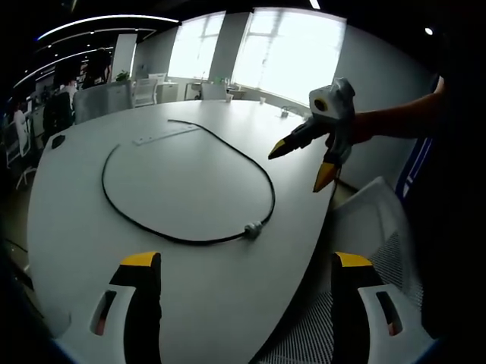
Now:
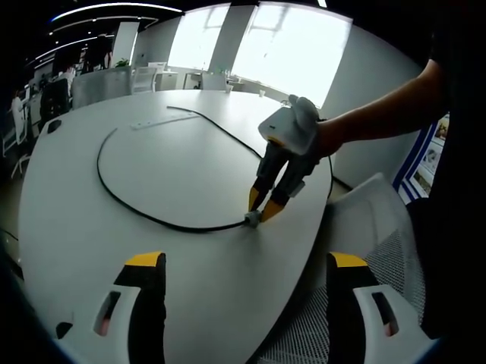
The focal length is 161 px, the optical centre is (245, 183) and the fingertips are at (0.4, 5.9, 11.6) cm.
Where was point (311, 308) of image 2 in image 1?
[312, 313]
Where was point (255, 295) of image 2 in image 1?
[255, 301]
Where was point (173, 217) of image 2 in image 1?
[175, 231]
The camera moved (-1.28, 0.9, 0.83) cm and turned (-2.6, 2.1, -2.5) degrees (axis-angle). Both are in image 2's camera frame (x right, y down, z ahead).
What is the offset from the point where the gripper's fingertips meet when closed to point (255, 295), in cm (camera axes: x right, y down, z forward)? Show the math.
Match in image 1: (255, 301)
Lens distortion: noticeable, but triangulation still works here
With the camera's turn undone = (255, 301) rotated by (2.6, -2.1, 2.5) degrees = (244, 290)
Parallax in x = 244 − 255 = -11 px
Pixels from centre = 244 − 245 = -1 px
Depth = (focal length × move right − pixels from centre × move ahead) / parallax = (161 × (-1.28) − (-1) × 0.83) / (-11) = (-206.08 − (-0.83)) / (-11) = -205.25 / (-11) = 18.7 cm
Right of the camera ≈ 1.4 cm
Down from the camera ≈ 15.8 cm
From the fingertips = (right, down, depth) − fingertips = (1.4, 15.8, 18.7) − (0.4, 5.9, 11.6) = (1.0, 9.9, 7.1) cm
Would the fingertips close on that exact spot? no
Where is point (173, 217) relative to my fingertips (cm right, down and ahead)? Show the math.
Match in image 1: (175, 231)
Lens distortion: small
With the camera's turn undone = (175, 231) rotated by (2.6, -2.1, 2.5) degrees = (167, 221)
Parallax in x = 167 − 173 = -6 px, too small to triangulate
Estimated depth ≈ 23.7 cm
Right of the camera ≈ -11.6 cm
Down from the camera ≈ 5.4 cm
From the fingertips = (right, down, depth) − fingertips = (-11.6, 5.4, 23.7) − (0.4, 5.9, 11.6) = (-12.0, -0.5, 12.1) cm
Would the fingertips close on that exact spot? no
